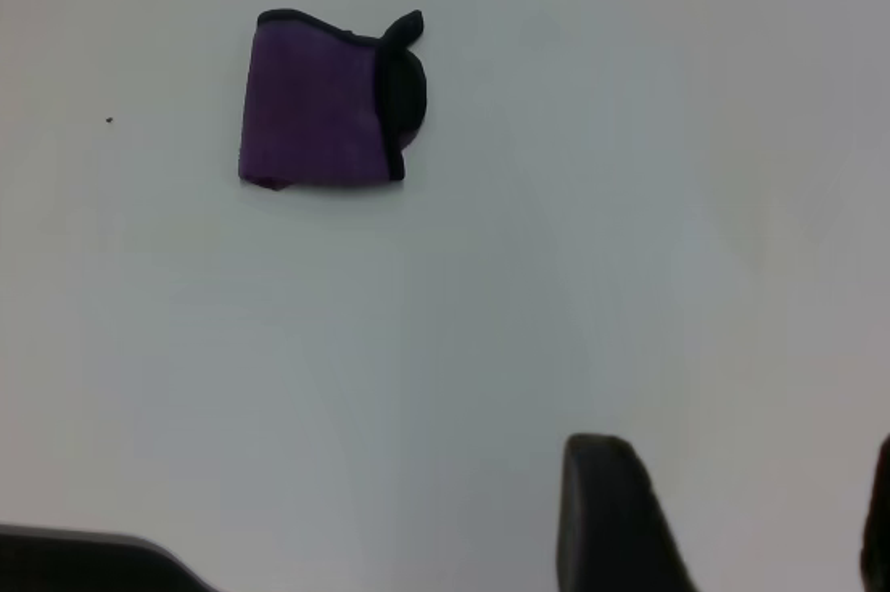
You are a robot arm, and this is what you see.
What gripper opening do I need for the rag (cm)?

I'd estimate 11.3 centimeters.

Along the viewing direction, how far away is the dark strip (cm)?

45.4 centimeters from the camera.

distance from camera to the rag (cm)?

It's 57.6 centimeters away.

